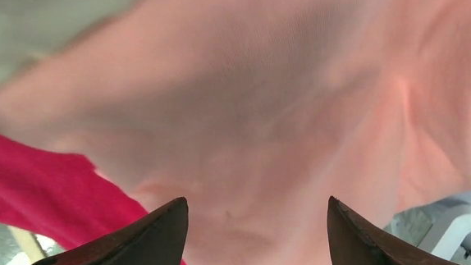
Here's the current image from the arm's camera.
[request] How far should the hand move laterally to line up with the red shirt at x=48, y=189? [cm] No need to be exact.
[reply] Roughly 10 cm left.
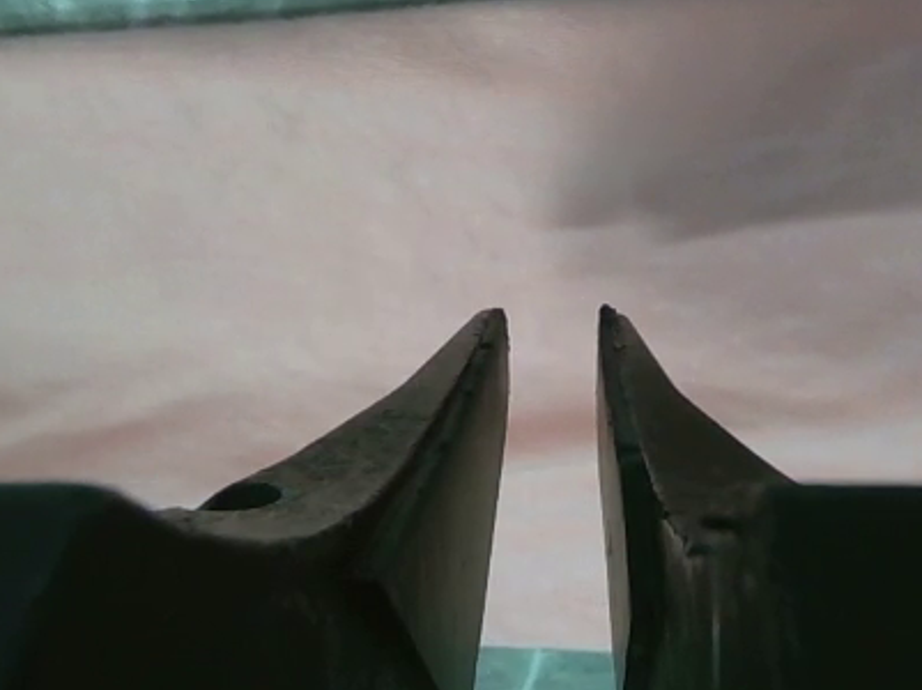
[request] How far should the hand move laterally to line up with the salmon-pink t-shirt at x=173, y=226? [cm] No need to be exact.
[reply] Roughly 8 cm left.
